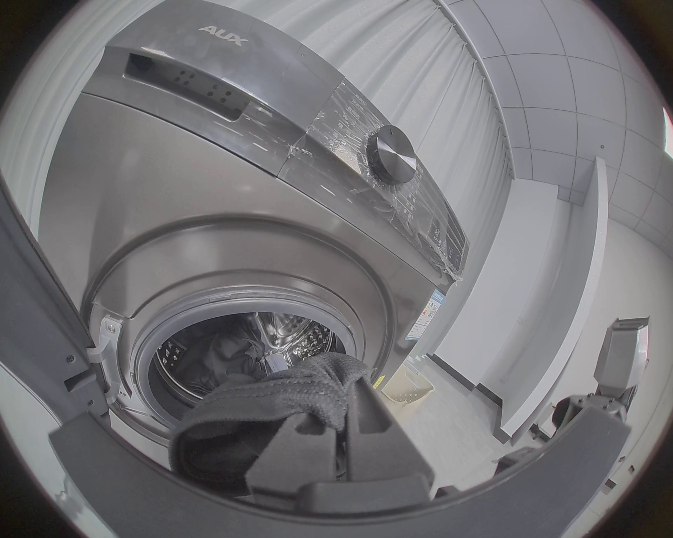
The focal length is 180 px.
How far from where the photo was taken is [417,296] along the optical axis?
11.22 inches

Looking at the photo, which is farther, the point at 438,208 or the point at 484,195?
the point at 484,195

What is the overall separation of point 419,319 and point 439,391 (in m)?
1.730

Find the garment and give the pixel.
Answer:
(280, 396)

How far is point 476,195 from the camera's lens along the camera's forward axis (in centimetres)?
130.3

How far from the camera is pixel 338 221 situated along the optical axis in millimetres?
167

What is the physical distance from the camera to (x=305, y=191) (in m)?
0.143

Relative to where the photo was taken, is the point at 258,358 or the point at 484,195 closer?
the point at 258,358

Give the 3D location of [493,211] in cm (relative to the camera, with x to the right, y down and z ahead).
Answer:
(182.4, -66.0, 165.0)

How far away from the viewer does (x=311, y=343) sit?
0.553 meters

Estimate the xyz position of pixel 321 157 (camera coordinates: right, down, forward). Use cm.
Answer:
(-1.2, -9.1, 13.4)

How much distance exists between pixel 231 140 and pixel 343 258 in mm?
150

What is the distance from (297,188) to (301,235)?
4.4 centimetres

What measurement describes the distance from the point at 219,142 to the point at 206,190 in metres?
0.036

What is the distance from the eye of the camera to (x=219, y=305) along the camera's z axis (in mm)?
146

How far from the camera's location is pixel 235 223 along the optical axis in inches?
5.30

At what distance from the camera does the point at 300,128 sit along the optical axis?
11.4cm
